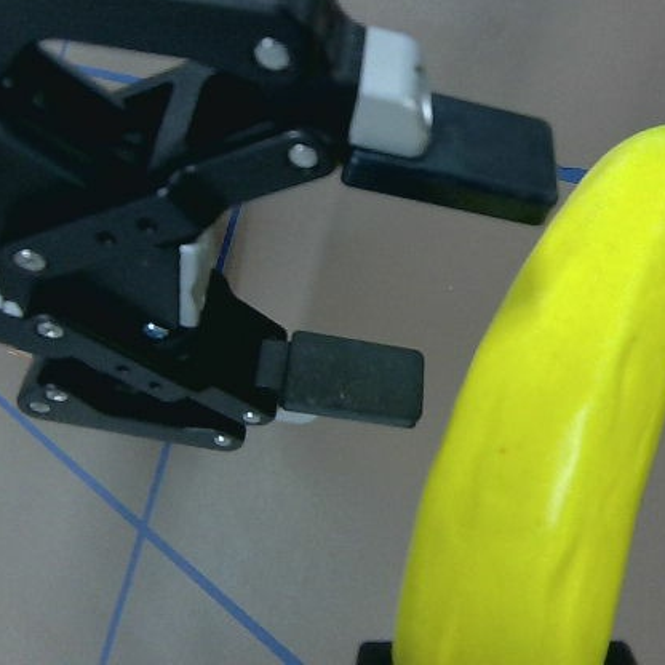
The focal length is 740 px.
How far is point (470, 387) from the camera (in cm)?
13.3
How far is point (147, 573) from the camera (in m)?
0.697
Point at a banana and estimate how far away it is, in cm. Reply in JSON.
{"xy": [544, 461], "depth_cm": 11.7}
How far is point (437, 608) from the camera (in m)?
0.119
